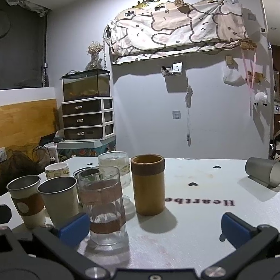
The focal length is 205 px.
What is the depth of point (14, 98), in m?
1.107
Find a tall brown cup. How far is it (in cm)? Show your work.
Pixel: (148, 189)
Opposite edges: (147, 154), (151, 215)
Size in the image = √((151 − 147)² + (215 − 154)²) = 61 px
Physical size ≈ 13.6 cm
Distance = focal length × physical size / size in the image = 205 × 13.6 / 61 = 45.7 cm
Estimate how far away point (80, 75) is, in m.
1.248
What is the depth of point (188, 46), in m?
1.152
